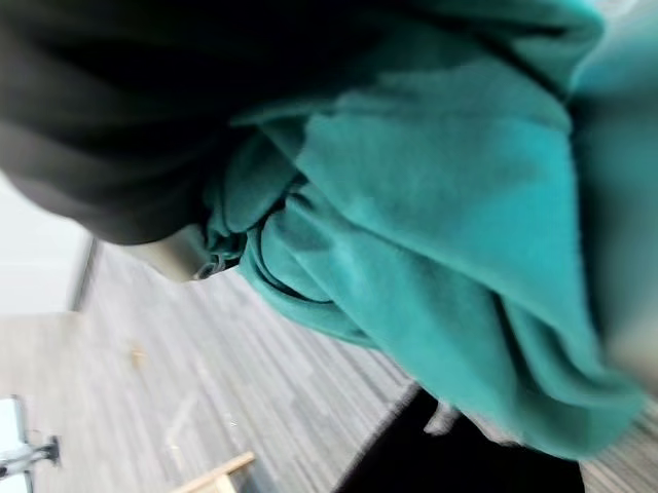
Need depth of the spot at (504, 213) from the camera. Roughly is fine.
2 inches
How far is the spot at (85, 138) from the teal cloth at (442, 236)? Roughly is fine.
3 inches
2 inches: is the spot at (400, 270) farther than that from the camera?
yes
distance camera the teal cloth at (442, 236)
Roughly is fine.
2 inches
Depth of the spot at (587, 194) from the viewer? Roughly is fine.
2 inches
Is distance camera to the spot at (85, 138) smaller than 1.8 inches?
no
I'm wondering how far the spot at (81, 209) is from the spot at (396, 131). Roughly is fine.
3 inches
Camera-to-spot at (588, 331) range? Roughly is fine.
2 inches
